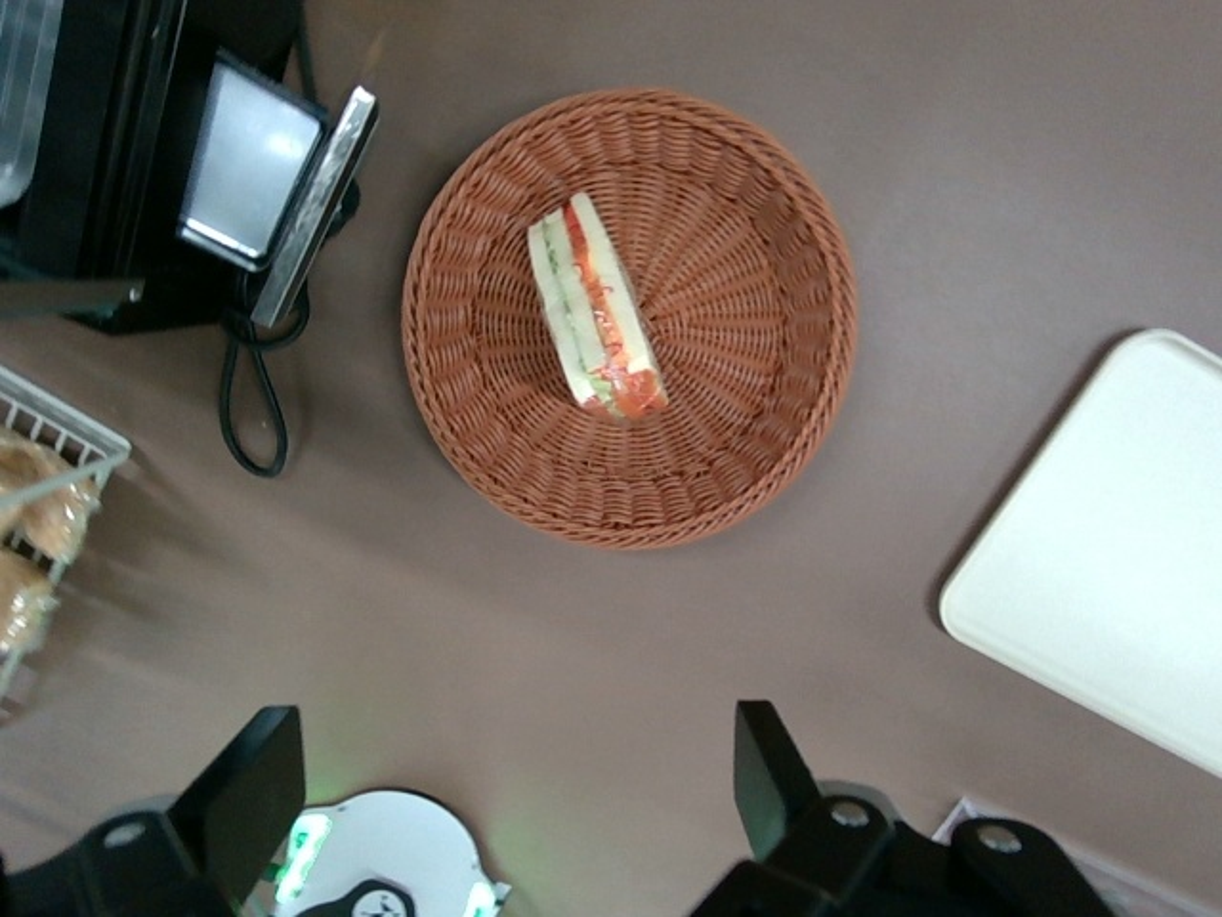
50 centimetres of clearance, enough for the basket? yes
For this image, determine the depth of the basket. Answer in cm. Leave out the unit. 42.3
